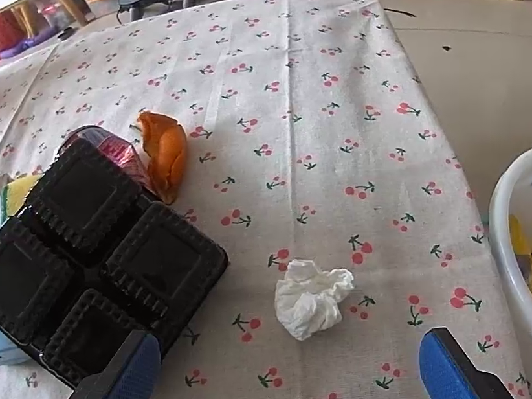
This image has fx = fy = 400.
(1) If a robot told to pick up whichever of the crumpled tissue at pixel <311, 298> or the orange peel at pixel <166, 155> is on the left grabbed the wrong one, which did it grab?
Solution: the crumpled tissue
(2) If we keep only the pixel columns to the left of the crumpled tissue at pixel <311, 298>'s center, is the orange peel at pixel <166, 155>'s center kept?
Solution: yes
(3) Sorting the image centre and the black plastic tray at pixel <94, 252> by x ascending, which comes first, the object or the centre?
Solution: the object
